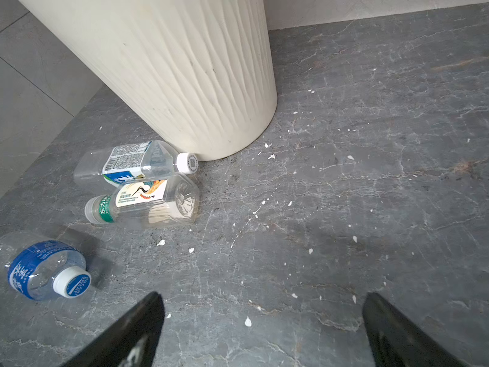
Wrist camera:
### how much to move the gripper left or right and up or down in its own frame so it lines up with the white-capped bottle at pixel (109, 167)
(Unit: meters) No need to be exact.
Left: 0.22 m, then down: 0.03 m.

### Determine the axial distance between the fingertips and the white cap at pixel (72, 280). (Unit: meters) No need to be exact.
0.11 m.

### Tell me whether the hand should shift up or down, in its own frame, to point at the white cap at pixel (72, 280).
Down.

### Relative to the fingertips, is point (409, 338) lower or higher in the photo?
Lower.

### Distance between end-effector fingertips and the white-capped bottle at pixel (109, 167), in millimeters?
314 mm.

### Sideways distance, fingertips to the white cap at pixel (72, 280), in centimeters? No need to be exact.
Left: 23 cm.

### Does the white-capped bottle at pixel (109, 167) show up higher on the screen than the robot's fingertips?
Yes.

